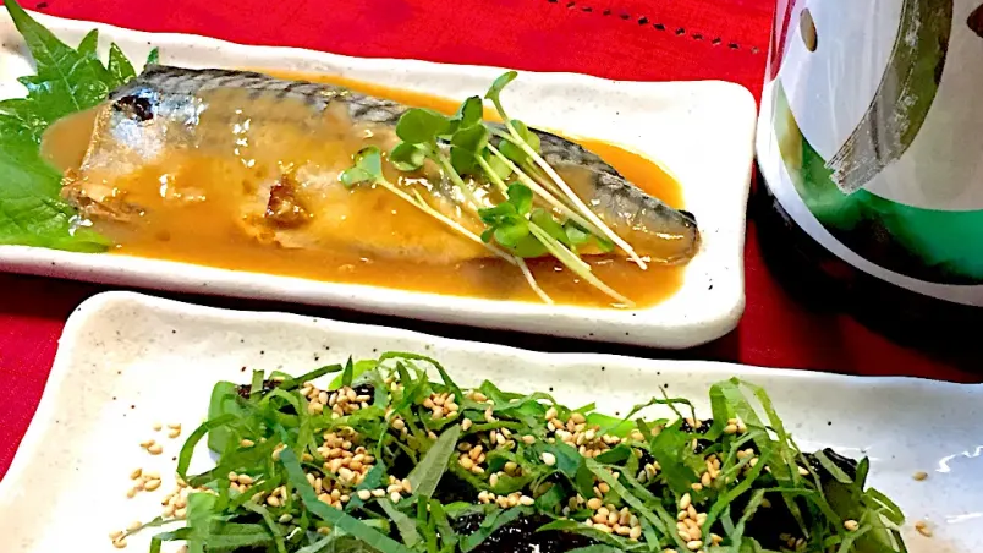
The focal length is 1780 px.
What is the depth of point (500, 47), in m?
0.537
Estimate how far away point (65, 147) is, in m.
0.483
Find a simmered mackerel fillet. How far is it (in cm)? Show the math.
Position in the image: (302, 170)
Endpoints: (91, 142), (692, 222)
Size in pixels = sqrt((692 - 91)^2 + (222 - 142)^2) = 606 px
True size ≈ 16.3 cm
Depth = focal length * true size / size in pixels = 1780 * 16.3 / 606 = 47.9 cm
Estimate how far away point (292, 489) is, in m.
0.378
